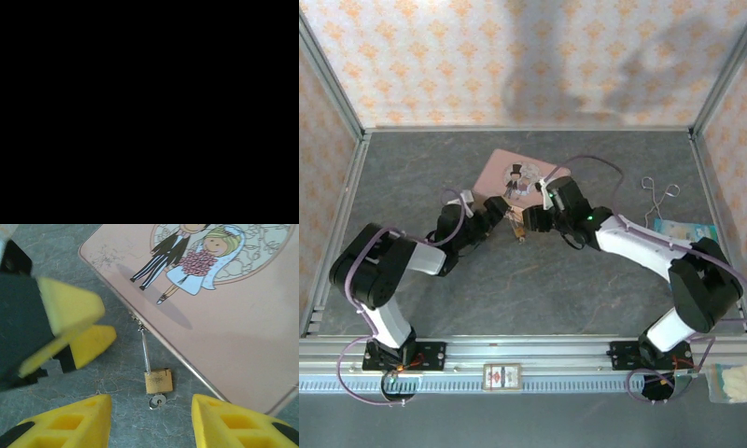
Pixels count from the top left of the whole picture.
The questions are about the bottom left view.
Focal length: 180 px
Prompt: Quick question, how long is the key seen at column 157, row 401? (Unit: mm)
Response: 23 millimeters

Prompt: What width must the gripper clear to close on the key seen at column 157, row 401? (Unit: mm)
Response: 14 millimeters

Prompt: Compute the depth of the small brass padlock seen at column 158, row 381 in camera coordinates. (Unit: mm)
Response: 203 millimeters

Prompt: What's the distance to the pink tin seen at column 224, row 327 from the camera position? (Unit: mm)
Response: 130 millimeters

